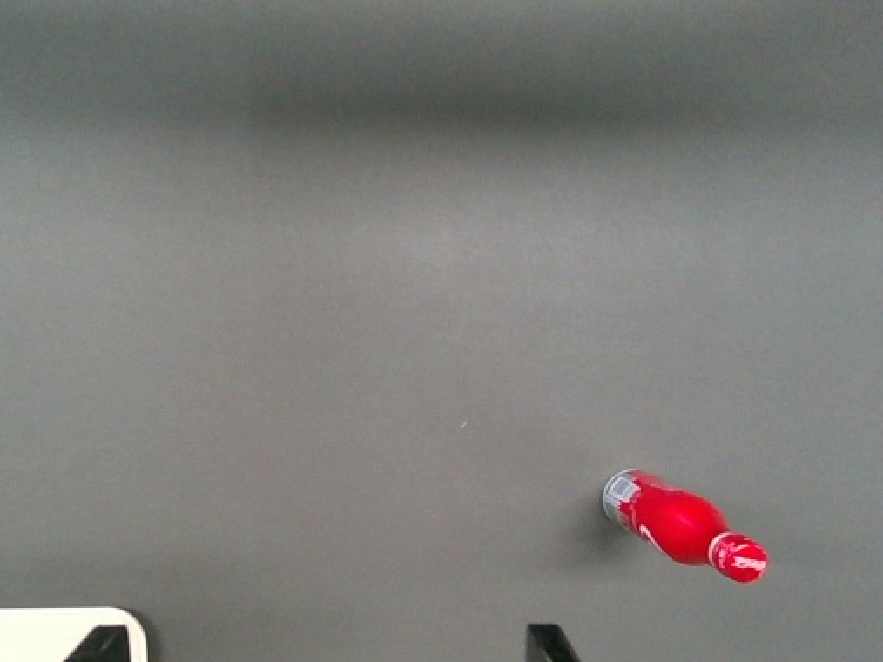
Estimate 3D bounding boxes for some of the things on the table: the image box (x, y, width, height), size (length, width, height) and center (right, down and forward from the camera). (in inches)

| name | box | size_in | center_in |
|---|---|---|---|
| red bottle | [603, 469, 165, 115] | [1.7, 1.6, 7.4] | [6.6, 5.5, 20.4] |

